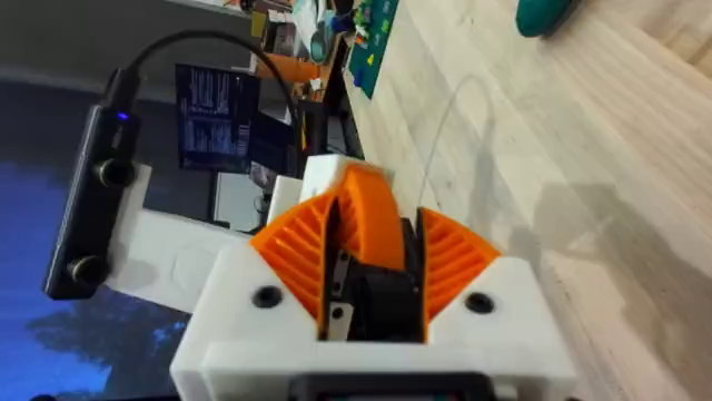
### Roughly how far is the spot at (x=248, y=164) from the spot at (x=193, y=101) in the actual scene? A rough figure will do.
20 inches

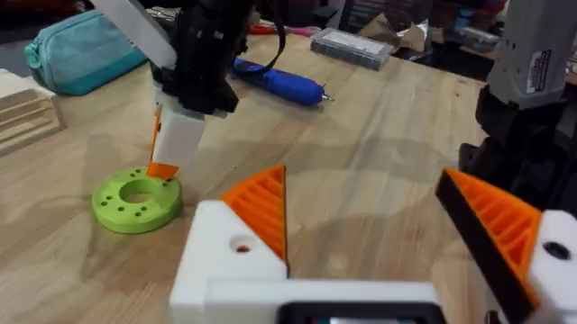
### Roughly how far is the spot at (x=172, y=193) from the spot at (x=306, y=112) in the actual scene? A rough figure will do.
12 inches

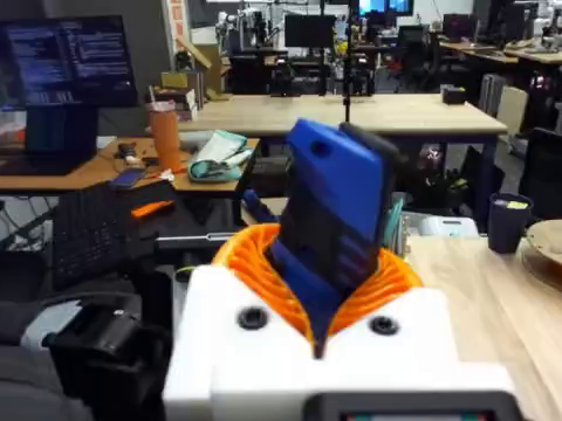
### Roughly how far is the spot at (x=412, y=142) from the spot at (x=249, y=74) in the actual scene? A rough figure will do.
92 inches

